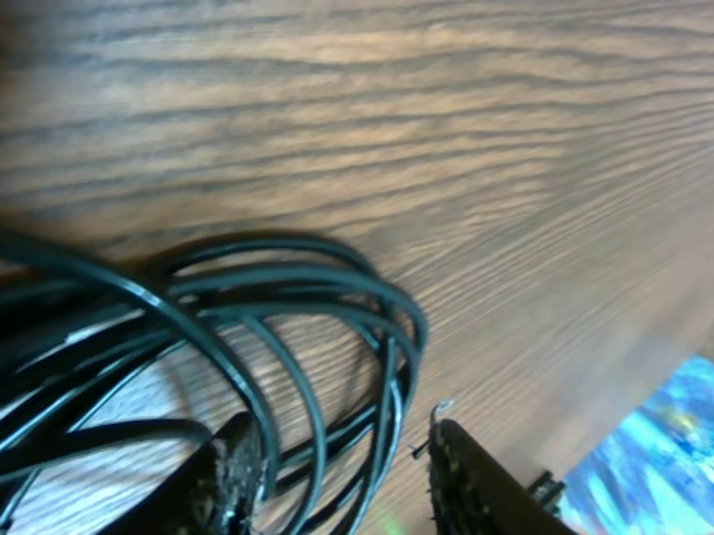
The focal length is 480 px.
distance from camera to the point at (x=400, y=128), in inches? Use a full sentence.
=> The point at (x=400, y=128) appears at a camera distance of 5.3 in.
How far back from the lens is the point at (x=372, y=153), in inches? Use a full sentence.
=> The scene depth at the point at (x=372, y=153) is 5.2 in.
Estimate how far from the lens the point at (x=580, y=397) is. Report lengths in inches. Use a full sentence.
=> From the lens, the point at (x=580, y=397) is about 15.4 in away.
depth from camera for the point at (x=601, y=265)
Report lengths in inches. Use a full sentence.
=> Along the camera's viewing axis, the point at (x=601, y=265) is 11.1 in out.
